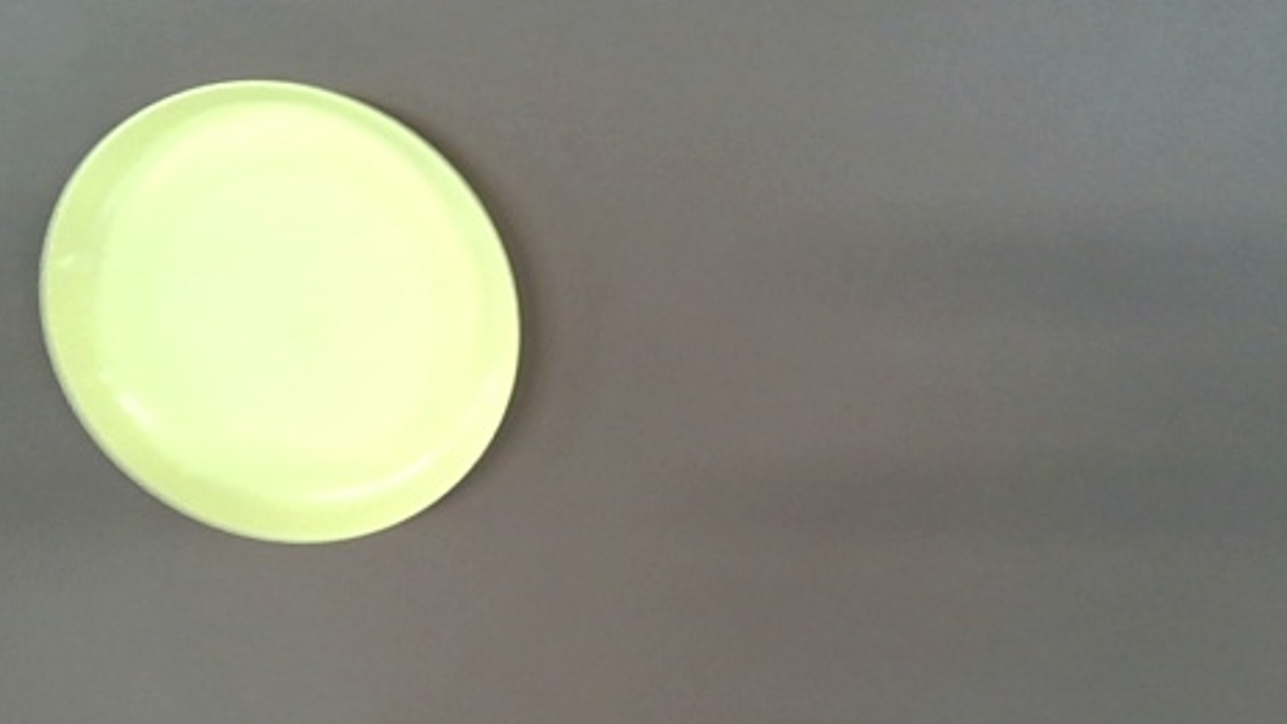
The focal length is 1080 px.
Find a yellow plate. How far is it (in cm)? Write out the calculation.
Location: (281, 306)
Edges: (42, 310), (517, 310)
Apparent size = 517 − 42 = 475 px
Real size ≈ 18.6 cm
Distance = focal length × real size / apparent size = 1080 × 18.6 / 475 = 42.3 cm
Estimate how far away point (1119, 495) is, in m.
0.480
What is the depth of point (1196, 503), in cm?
48.2
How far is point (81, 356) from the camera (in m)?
0.430
